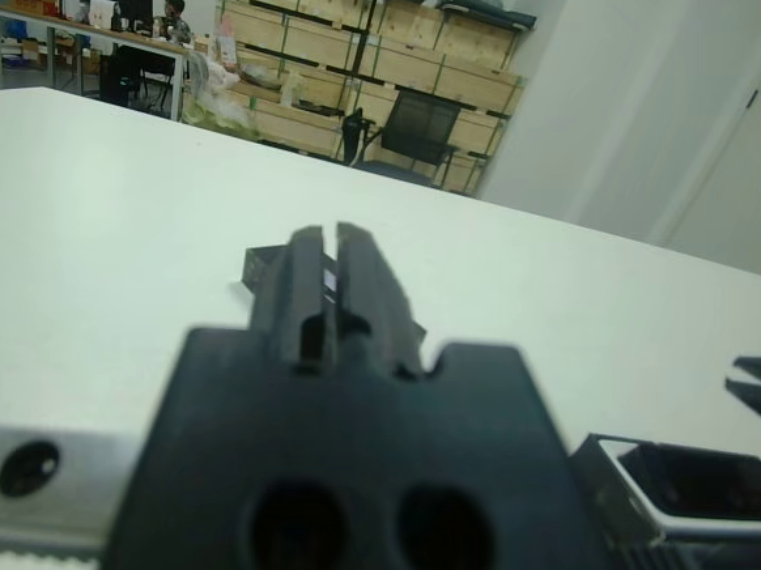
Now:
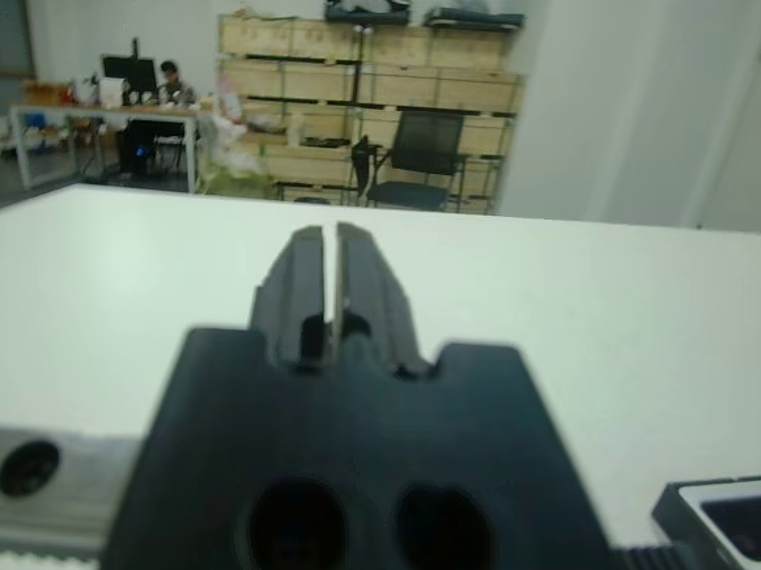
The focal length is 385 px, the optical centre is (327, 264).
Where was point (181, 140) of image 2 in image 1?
[168, 79]
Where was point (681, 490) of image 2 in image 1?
[602, 442]
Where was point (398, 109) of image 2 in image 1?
[396, 88]
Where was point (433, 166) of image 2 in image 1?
[421, 153]
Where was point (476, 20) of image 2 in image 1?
[489, 12]
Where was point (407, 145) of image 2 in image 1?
[399, 127]
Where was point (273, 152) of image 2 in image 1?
[264, 107]
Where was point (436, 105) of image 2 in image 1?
[434, 92]
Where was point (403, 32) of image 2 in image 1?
[415, 9]
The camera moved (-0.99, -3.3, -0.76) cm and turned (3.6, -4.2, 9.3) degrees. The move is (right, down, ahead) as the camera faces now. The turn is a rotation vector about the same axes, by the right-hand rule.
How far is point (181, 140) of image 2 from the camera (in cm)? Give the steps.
Same point in image 1: (168, 79)
Lens distortion: small
Corrected for the turn = (168, 79) rotated by (-3.6, 4.2, -9.3) degrees = (179, 137)
Disparity in y = 137 − 140 = -3 px, too small to triangulate
Depth ≈ 366.0 cm
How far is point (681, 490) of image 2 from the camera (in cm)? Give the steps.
Same point in image 1: (602, 442)
Lens distortion: too large to triangulate
Depth ≈ 16.9 cm
